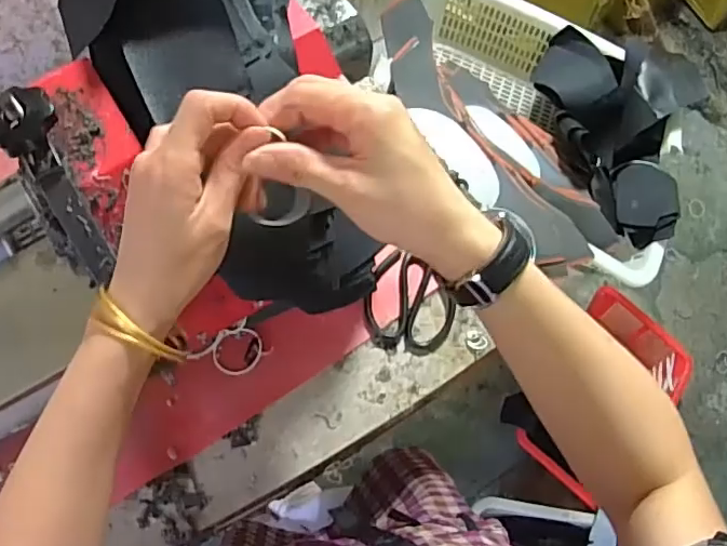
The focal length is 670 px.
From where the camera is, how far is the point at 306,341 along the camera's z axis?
25.23 inches

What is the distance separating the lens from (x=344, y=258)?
1.524 feet

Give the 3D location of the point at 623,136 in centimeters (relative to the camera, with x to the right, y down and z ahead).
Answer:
(38.8, -18.8, 90.1)

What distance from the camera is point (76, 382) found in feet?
1.024

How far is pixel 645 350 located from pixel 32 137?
1.311 meters

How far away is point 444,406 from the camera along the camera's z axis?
1.349 meters

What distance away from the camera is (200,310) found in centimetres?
55.9

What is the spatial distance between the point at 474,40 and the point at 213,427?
764 millimetres

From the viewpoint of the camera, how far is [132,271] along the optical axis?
1.029 feet

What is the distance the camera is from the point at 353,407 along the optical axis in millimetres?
625

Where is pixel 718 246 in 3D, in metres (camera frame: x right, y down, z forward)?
(0.946, -0.063, 1.556)

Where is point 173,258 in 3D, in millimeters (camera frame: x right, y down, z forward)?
(-91, -7, 311)

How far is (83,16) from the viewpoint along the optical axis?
1.378 ft

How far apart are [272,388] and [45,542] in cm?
34.0

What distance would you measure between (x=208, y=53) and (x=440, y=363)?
38.0 cm

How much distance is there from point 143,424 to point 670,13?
72.36 inches

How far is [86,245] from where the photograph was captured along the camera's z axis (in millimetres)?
400
